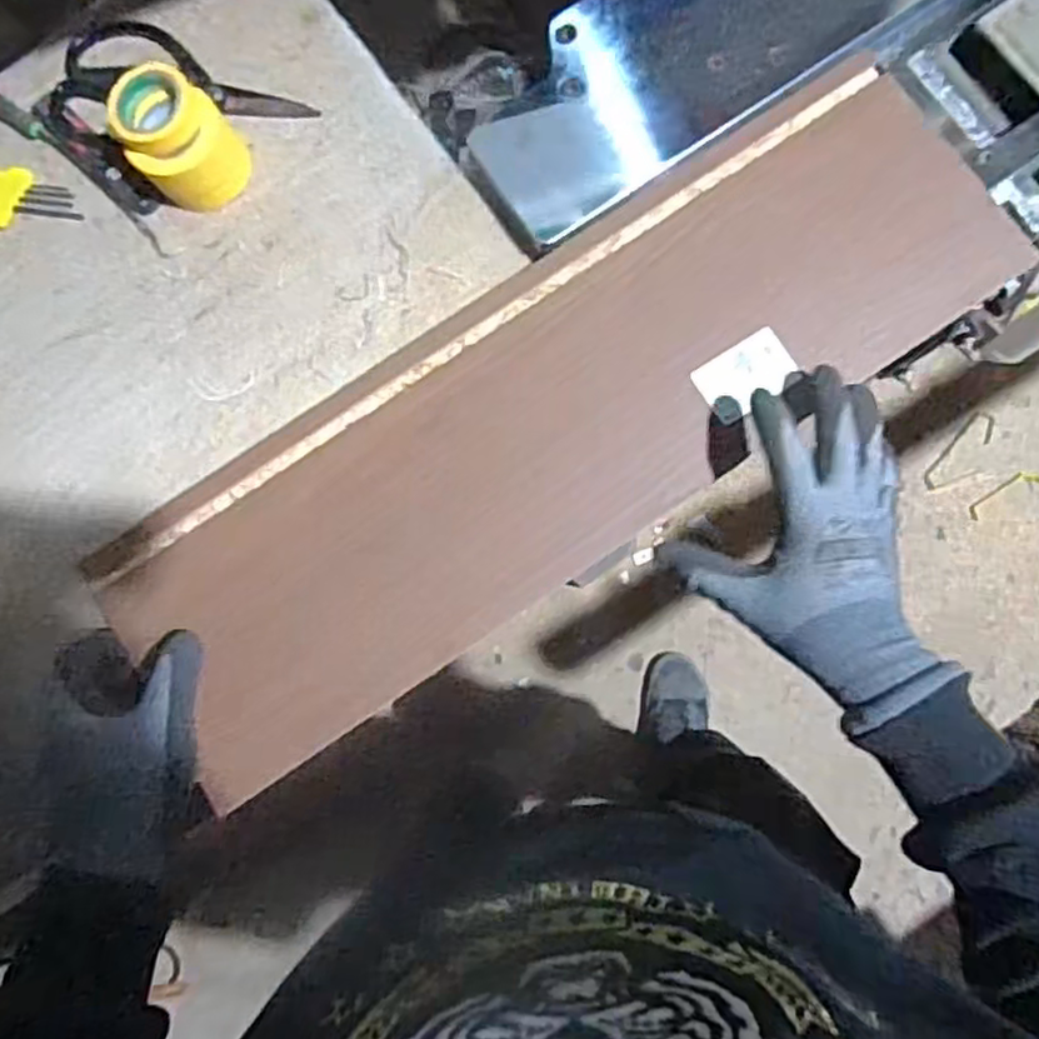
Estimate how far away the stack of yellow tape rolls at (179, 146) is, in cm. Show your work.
Edge pixels: (116, 80), (240, 197)
True span ≈ 11.7 cm
Span in the image = √((240 − 116)² + (197 − 80)²) = 170 px
Focal length ≈ 860 px
Depth = focal length × true span / span in the image = 860 × 11.7 / 170 = 59.2 cm
